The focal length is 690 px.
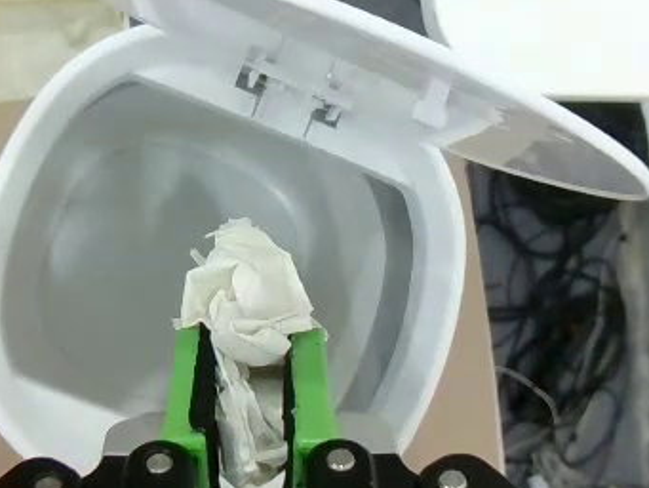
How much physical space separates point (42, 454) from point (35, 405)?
1.3 cm

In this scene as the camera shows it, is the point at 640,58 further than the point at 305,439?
Yes

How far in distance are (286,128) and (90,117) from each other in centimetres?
5.7

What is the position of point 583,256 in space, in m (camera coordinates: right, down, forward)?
(0.559, 0.034, 1.430)

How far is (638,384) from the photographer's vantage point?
4.827ft

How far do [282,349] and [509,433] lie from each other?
1332 millimetres

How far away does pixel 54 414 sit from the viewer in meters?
0.17

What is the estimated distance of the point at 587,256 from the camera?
4.698ft

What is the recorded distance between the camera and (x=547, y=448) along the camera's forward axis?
1.39 meters

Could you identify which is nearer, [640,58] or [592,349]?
[640,58]

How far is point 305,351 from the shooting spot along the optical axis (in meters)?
0.13

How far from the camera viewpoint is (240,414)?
0.448ft

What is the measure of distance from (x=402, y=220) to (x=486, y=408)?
0.18m

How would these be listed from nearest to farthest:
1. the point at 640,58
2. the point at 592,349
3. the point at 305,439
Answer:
the point at 305,439 < the point at 640,58 < the point at 592,349

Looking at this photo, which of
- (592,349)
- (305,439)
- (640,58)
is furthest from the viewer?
(592,349)

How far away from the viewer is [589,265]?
1.43 m

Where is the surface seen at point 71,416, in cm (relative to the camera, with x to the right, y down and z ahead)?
(-6.5, 4.6, 16.8)

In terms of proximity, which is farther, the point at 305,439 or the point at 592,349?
the point at 592,349

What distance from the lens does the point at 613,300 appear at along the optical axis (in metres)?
1.45

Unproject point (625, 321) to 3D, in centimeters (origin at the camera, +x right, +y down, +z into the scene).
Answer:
(67.7, 18.2, 146.0)

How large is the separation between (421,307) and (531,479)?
1330 mm

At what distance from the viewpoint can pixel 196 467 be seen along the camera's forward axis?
0.338ft
